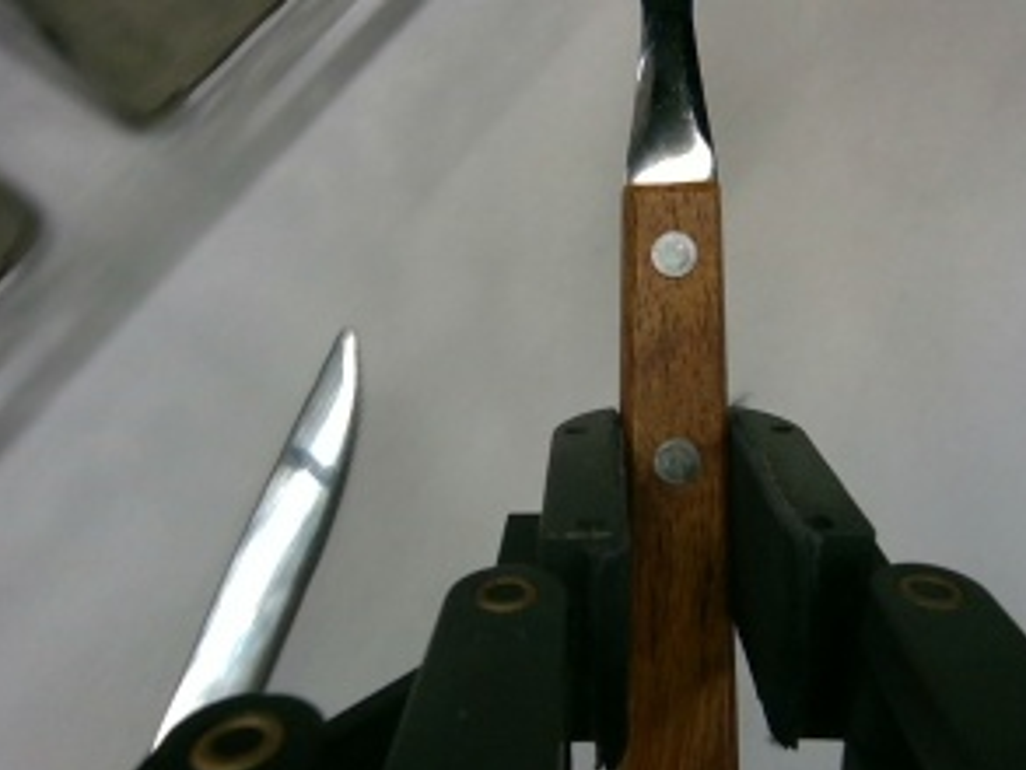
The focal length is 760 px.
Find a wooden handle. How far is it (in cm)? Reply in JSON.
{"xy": [674, 330], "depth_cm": 8.5}
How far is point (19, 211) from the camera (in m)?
0.162
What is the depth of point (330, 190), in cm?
17.6
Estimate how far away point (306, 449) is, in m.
0.162
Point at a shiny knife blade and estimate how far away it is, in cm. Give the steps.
Position in the image: (278, 526)
Edges: (242, 533), (313, 563)
Apparent span = sqrt((313 - 242)**2 + (563 - 533)**2) = 77 px
Physical span ~ 1.6 cm
Distance = focal length * physical span / apparent span = 760 * 1.6 / 77 = 15.8 cm
